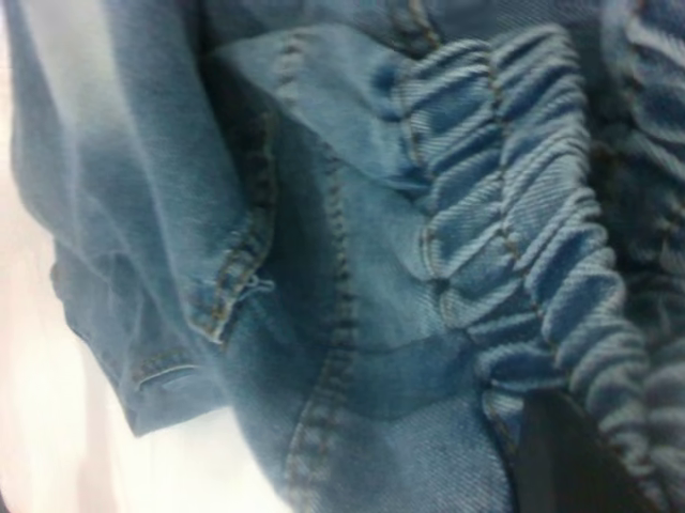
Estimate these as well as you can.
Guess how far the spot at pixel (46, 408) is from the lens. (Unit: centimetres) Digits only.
61.6
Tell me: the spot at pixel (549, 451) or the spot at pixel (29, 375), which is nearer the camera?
spot at pixel (549, 451)
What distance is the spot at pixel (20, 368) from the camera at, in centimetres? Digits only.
65.8
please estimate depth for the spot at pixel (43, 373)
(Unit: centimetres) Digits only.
60.3
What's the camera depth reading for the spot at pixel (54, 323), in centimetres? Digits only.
55.3
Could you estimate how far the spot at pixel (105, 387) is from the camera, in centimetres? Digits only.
48.7
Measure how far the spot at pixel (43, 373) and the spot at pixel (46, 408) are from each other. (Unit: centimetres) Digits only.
3.8
